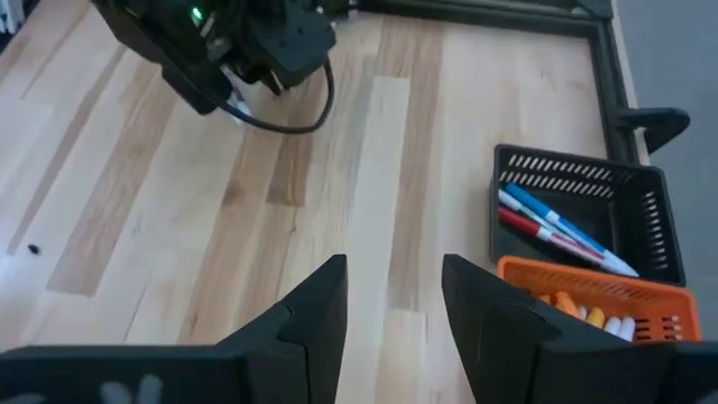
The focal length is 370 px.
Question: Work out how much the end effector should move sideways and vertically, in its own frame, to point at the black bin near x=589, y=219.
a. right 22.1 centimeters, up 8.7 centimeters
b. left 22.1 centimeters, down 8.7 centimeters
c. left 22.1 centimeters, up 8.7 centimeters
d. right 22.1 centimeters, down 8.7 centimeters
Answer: d

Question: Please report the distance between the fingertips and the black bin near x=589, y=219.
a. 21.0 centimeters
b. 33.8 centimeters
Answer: b

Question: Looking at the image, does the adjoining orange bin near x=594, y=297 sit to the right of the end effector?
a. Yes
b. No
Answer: a

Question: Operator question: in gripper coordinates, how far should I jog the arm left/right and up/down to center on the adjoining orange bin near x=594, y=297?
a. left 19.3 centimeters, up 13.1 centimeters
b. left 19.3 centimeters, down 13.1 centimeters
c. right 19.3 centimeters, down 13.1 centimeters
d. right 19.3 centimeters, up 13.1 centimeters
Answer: c

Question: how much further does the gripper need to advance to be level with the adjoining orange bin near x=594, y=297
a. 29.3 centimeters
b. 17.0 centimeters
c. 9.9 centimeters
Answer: b

